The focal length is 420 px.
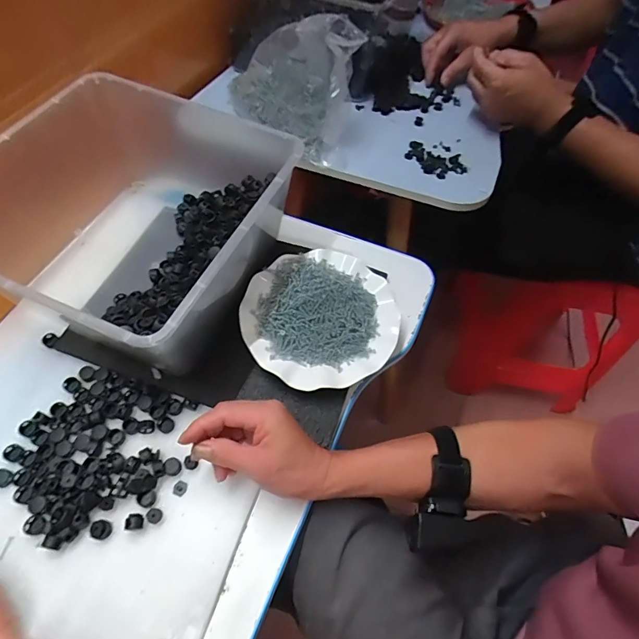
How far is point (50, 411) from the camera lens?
1.472 feet

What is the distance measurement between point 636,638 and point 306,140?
60.8 centimetres

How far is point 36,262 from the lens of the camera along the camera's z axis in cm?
51.4

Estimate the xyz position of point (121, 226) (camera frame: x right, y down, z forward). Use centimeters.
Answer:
(-27.8, -13.0, 58.5)

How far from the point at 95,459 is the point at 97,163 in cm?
38.7

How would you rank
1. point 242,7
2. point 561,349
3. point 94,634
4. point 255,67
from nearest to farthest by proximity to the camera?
point 94,634
point 255,67
point 242,7
point 561,349

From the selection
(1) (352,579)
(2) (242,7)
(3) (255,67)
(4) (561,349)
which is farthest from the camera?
(4) (561,349)

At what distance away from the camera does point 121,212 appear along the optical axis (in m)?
0.598

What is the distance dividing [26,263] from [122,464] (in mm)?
275

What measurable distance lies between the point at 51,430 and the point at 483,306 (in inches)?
42.21

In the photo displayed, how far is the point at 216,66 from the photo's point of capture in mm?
759

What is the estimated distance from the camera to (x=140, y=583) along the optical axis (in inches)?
14.63

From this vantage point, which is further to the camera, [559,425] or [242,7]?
[242,7]

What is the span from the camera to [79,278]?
539 mm

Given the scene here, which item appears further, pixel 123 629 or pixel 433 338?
pixel 433 338

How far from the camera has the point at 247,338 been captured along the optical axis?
0.471 m

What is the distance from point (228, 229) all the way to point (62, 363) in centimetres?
24.5

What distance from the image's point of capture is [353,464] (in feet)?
1.292

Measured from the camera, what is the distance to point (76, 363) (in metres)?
0.478

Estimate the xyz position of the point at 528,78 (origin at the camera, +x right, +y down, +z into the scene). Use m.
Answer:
(0.295, -0.340, 0.587)

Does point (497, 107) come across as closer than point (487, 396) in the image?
Yes

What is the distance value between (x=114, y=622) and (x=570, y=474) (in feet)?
1.355

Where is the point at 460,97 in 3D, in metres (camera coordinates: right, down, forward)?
(0.230, -0.362, 0.678)
